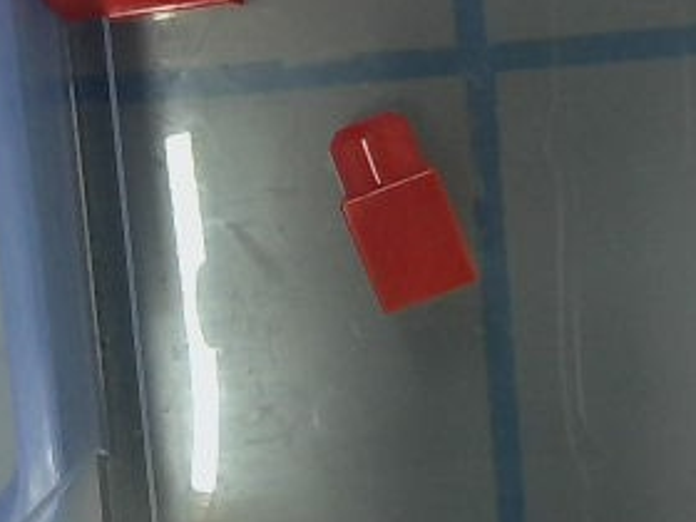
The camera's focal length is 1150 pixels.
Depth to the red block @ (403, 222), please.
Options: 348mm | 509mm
348mm
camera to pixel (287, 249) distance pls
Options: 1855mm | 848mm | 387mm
387mm
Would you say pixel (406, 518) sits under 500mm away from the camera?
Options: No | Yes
Yes
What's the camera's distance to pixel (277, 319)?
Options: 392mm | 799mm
392mm
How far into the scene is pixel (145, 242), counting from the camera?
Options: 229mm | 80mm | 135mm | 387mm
387mm
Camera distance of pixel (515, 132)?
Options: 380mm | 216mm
380mm
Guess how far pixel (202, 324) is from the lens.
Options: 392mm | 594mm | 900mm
392mm
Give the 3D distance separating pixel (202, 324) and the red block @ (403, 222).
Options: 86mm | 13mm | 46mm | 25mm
86mm
